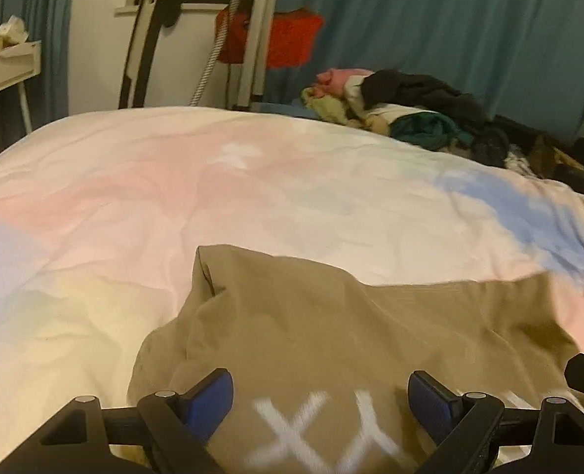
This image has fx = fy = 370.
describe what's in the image A crumpled piece of fabric lies on a large cloth-covered surface in front of two dark gripper ends, with a pile of other fabric items and a curtain in the background.
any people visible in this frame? No, nobody in view.
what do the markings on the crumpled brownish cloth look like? It has pale, whitish X-like and streaky marks near the bottom of the photo.
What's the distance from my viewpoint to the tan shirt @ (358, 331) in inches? 7.8 in
